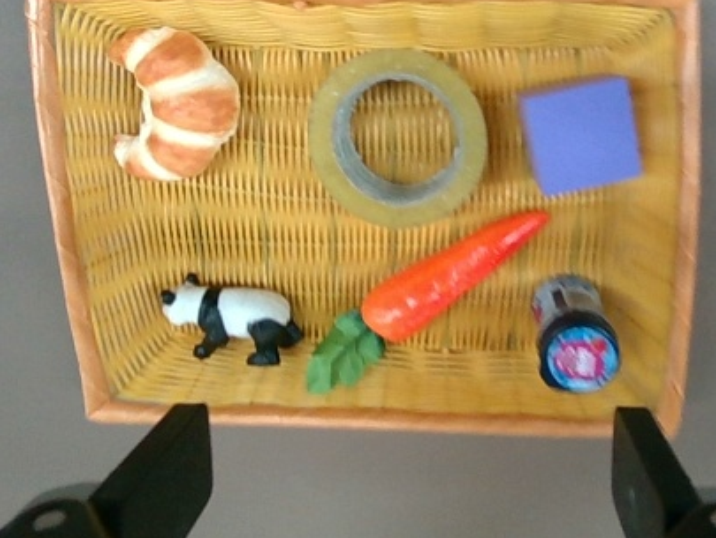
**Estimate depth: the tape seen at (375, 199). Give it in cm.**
43.3 centimeters

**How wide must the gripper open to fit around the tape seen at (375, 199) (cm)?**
10.9 centimeters

